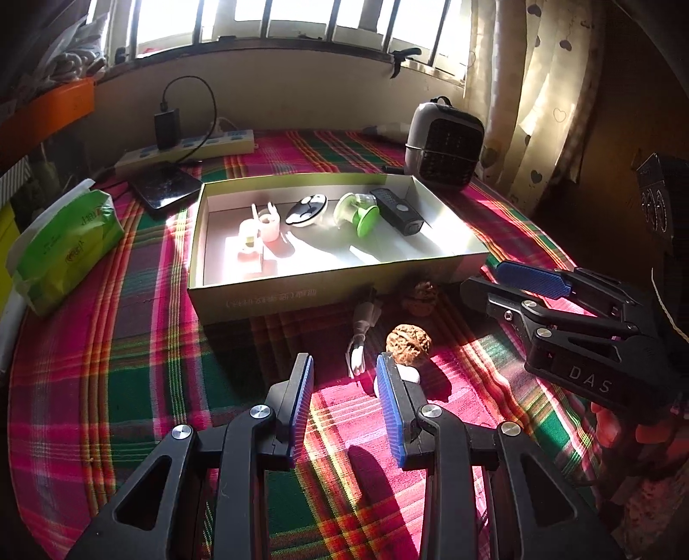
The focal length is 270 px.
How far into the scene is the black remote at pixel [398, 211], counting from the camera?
25.5 centimetres.

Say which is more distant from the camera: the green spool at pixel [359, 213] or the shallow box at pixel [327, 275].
The green spool.

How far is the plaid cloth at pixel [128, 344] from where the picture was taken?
13.8 centimetres.

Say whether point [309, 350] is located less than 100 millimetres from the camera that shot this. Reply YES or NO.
NO.

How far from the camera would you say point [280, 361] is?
15.7 centimetres.

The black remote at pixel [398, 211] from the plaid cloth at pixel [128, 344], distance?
26.4 centimetres.

